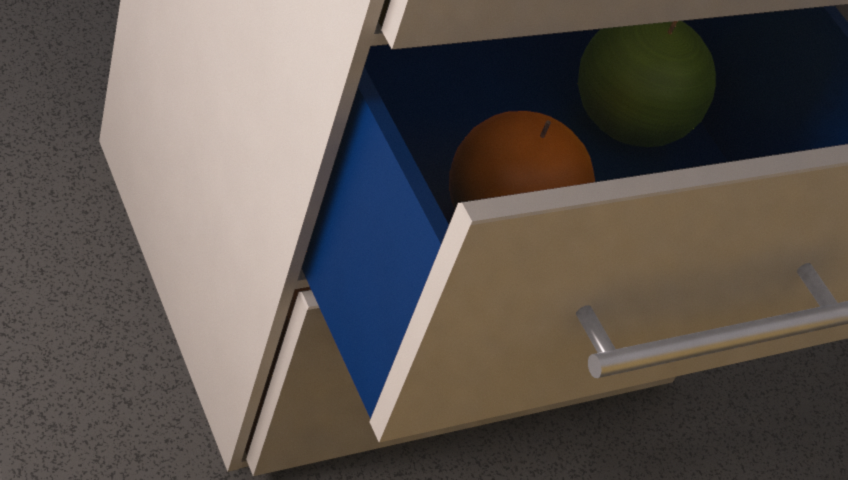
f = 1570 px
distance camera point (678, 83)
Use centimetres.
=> Approx. 87.4 centimeters.
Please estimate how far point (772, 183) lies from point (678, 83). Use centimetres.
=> Approx. 18.6 centimeters.
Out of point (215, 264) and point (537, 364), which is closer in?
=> Point (537, 364).
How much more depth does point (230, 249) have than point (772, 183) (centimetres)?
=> Approx. 15.7 centimeters.
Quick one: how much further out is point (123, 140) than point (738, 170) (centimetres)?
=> Approx. 32.0 centimeters.
